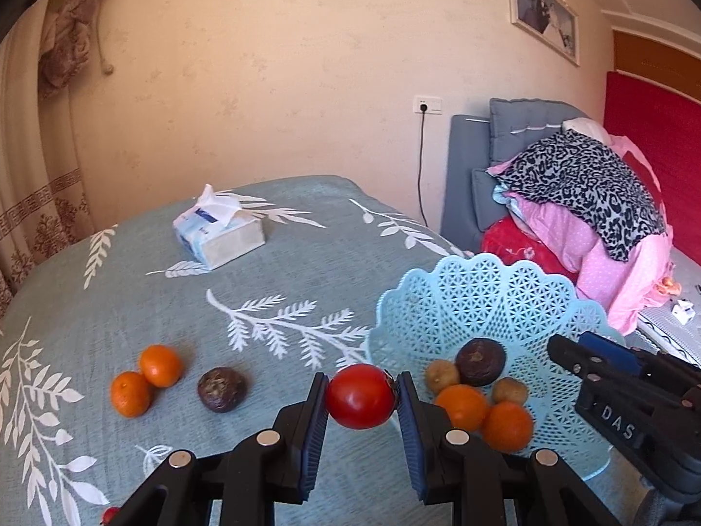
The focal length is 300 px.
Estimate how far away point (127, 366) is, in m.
0.226
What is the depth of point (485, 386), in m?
0.224
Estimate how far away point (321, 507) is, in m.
0.155
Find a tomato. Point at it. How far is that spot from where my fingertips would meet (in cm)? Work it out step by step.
Where the fingertips would meet: pixel (361, 383), depth ≈ 13.1 cm
Tomato: pixel (359, 395), depth ≈ 10.6 cm
Ahead = object depth - fingertip depth = 10.6 - 13.1 = -2.5 cm
Right of the fingertips ≈ -0.1 cm
Down from the fingertips ≈ -0.2 cm
Total distance = sqrt(ahead^2 + right^2 + down^2) = sqrt((-2.5)^2 + (-0.1)^2 + (-0.2)^2) = 2.5 cm
